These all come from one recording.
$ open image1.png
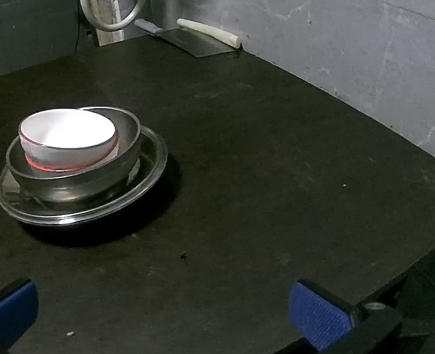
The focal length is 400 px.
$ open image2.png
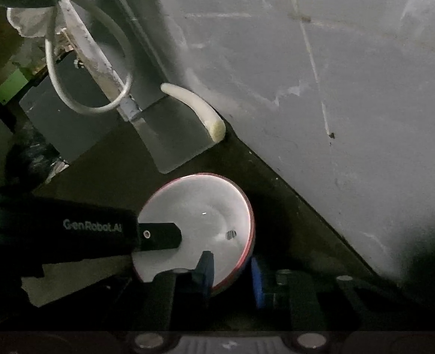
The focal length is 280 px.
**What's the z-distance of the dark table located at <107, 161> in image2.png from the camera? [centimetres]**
39.7 cm

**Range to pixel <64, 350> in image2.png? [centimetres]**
4.5 cm

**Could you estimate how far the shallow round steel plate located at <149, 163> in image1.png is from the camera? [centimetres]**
36.9 cm

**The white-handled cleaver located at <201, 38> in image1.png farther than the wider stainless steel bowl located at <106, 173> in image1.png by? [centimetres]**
43.6 cm

